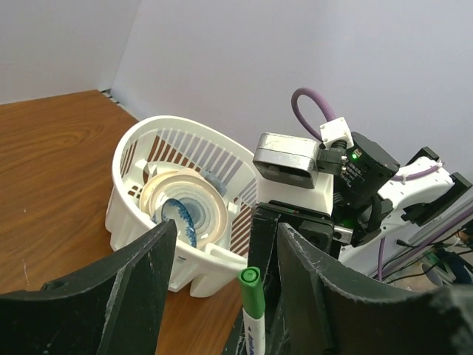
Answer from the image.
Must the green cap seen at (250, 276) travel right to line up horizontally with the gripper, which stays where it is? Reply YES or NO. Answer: NO.
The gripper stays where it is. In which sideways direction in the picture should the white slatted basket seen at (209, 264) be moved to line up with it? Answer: right
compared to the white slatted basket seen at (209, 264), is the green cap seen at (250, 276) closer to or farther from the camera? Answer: closer
